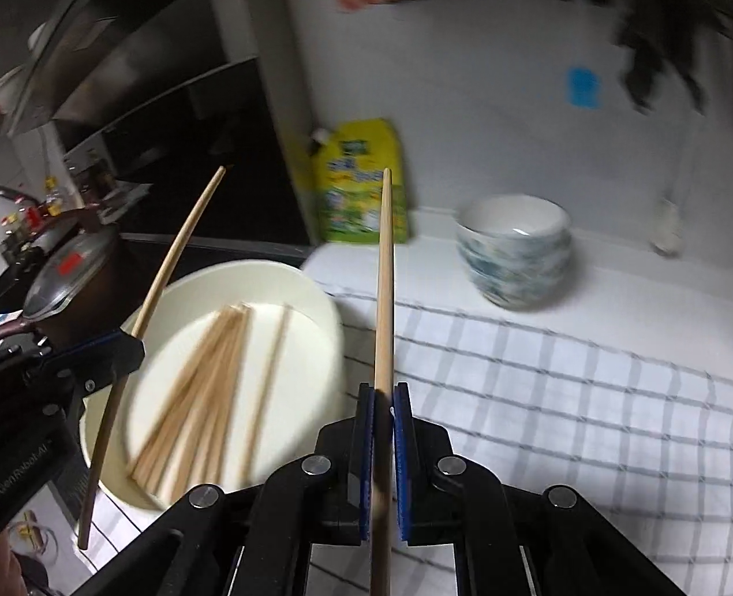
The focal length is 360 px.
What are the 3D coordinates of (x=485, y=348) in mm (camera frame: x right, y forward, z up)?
(116, 330, -49)

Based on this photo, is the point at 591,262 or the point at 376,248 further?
the point at 376,248

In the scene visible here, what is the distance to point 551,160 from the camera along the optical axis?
353mm

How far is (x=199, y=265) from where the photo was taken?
57.2 cm

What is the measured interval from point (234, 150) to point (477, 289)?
376mm

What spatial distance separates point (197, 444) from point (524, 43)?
520 mm

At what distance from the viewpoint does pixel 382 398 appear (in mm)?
114

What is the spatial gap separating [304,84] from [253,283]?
0.280m

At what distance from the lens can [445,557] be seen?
8.12 inches

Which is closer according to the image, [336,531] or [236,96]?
[336,531]

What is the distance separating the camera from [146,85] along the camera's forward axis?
16.34 inches

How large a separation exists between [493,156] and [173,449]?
18.68 inches

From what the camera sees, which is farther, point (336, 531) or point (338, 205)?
point (338, 205)

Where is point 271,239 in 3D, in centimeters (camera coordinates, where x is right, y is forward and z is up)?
(-15.0, 54.3, 9.2)

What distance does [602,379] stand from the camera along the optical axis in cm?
27.3

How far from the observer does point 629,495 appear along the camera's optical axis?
197 millimetres

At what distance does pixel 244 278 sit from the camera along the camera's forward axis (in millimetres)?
398
